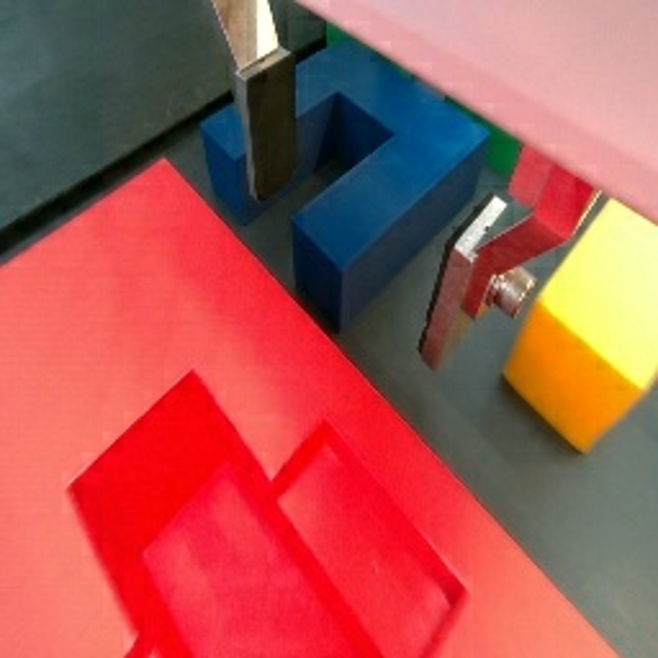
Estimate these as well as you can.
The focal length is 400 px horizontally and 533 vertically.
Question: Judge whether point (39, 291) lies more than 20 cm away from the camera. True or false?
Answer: False

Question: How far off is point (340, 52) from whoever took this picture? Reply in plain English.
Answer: Roughly 22.5 cm.

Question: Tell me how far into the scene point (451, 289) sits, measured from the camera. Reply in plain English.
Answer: I'd estimate 11.9 cm.

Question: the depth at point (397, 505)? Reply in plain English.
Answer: Roughly 8.8 cm.

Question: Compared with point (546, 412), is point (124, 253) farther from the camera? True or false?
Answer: False

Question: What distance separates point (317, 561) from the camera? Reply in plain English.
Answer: Around 9.3 cm.

